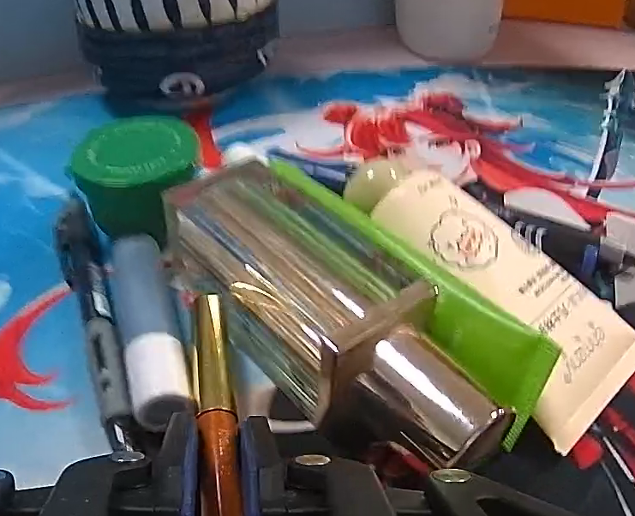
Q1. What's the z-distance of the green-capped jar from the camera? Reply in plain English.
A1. Its depth is about 22cm.

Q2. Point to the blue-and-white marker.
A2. (146, 335)

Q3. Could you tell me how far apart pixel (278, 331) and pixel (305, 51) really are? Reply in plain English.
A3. Best guess: 28cm.

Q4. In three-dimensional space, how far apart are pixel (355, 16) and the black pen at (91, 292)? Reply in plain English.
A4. I get 30cm.

